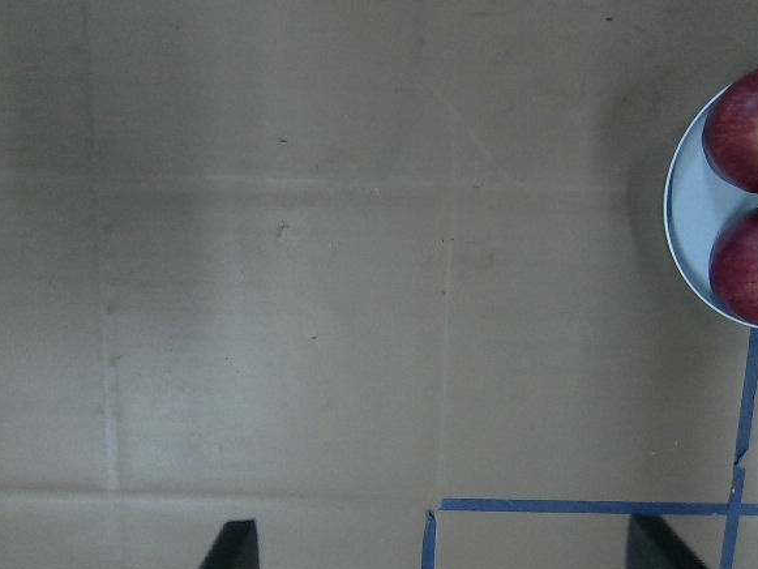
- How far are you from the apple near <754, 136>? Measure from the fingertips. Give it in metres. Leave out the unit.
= 0.329
